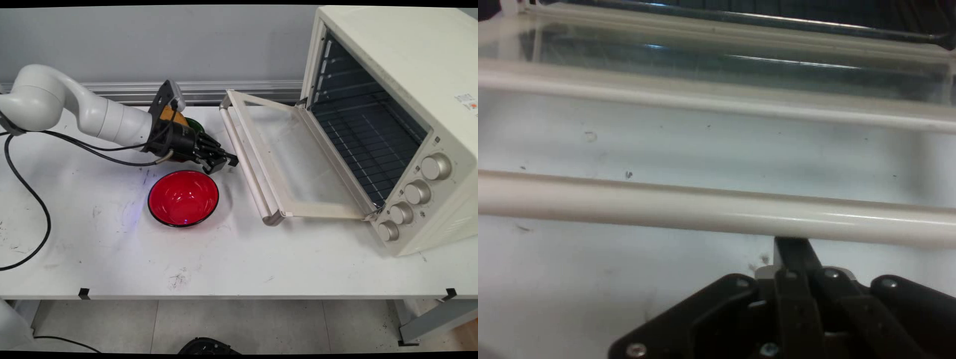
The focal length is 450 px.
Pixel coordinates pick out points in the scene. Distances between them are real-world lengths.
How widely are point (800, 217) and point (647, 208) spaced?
0.063 metres

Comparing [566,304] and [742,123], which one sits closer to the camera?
[566,304]

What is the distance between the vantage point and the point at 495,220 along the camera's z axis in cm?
30.8

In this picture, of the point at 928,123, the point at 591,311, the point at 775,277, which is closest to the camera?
the point at 775,277

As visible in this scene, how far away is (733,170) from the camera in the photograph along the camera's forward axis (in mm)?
363

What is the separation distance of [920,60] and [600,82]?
1.009 ft

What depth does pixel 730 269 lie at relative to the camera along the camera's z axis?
306mm

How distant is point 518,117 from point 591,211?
0.229 meters

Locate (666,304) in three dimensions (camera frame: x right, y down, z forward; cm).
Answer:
(-3.2, 7.9, 28.4)

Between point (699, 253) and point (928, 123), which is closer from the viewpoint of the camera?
point (928, 123)

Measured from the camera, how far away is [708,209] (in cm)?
18.5

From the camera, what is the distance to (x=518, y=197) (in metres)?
0.179

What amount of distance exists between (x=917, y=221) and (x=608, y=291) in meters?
0.187

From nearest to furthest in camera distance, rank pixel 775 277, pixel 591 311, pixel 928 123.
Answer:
1. pixel 775 277
2. pixel 928 123
3. pixel 591 311

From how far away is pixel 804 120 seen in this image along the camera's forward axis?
177 millimetres

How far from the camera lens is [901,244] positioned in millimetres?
193

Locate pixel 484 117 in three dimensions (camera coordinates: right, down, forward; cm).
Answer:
(-18.7, -5.0, 36.7)

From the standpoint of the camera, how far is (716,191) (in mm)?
192

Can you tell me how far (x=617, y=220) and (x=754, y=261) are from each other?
0.488ft

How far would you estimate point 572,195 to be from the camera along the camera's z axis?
7.13 inches

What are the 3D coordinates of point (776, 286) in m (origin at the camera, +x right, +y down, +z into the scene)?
(0.016, 0.030, 0.127)

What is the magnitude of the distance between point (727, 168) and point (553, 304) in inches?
6.41
